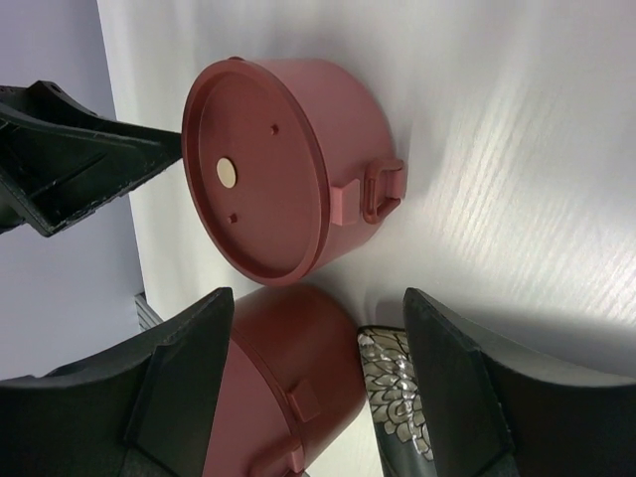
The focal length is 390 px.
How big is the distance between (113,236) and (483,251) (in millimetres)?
628

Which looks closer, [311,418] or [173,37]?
[311,418]

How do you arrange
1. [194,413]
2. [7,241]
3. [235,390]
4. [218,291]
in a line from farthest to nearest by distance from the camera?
[7,241] → [235,390] → [218,291] → [194,413]

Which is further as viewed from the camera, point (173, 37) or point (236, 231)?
point (173, 37)

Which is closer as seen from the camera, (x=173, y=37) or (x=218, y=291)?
(x=218, y=291)

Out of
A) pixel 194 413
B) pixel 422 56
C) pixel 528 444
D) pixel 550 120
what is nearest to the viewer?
pixel 528 444

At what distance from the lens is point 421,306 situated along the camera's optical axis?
122 millimetres

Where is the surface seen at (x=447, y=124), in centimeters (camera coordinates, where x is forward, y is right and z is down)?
(21.7, 7.1, -6.6)

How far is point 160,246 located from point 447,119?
18.80 inches

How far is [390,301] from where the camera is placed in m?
0.291

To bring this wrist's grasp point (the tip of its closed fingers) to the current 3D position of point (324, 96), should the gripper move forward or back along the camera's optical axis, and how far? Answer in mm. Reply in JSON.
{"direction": "forward", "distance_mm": 67}

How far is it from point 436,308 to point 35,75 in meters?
0.582

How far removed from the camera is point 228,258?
0.294 m

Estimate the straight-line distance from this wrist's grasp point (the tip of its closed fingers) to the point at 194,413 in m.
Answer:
0.062

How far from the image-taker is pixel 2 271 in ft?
1.833

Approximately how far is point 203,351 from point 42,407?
64 mm

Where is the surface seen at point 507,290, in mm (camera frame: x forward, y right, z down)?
(224, 107, 28)

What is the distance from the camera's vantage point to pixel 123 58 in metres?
0.460

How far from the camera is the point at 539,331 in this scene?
0.719 feet

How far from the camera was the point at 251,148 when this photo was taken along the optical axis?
24.7cm

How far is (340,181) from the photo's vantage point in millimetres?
211

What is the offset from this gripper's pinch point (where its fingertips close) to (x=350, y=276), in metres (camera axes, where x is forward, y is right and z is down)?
(0.163, 0.024, 0.008)

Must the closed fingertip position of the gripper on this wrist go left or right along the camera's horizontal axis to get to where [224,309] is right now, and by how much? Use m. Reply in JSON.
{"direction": "left", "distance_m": 0.032}

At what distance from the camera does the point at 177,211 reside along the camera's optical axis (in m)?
0.492

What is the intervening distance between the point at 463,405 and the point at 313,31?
0.251 meters

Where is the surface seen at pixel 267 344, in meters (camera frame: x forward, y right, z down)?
(0.270, -0.038, 0.070)
